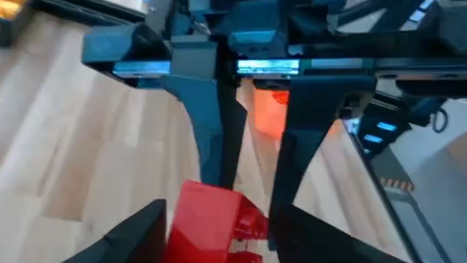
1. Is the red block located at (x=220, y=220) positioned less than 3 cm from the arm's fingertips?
yes
